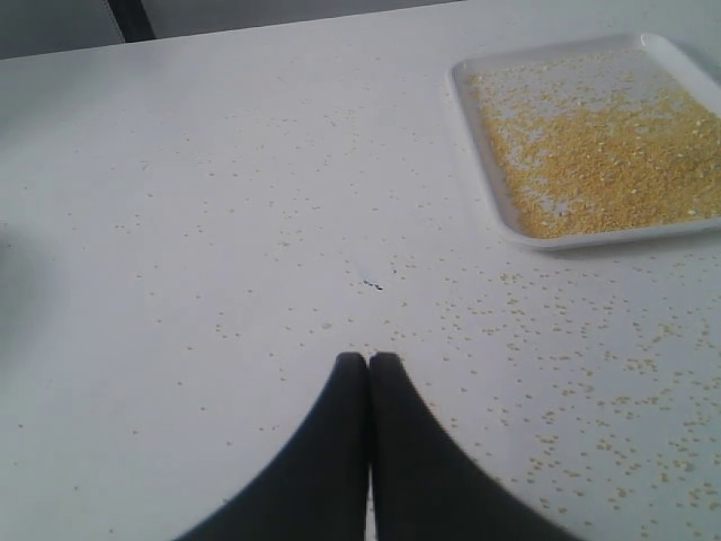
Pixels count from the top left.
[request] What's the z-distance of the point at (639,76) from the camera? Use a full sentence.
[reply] The depth of the point at (639,76) is 46.4 cm.
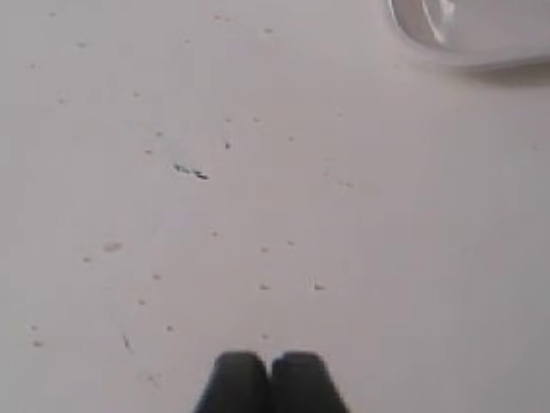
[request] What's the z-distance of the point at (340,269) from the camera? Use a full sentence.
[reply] The depth of the point at (340,269) is 28.6 cm.
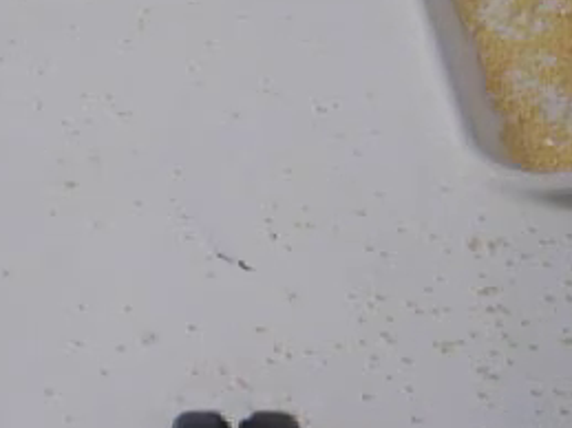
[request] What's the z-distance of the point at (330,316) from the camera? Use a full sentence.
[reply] The depth of the point at (330,316) is 33.6 cm.
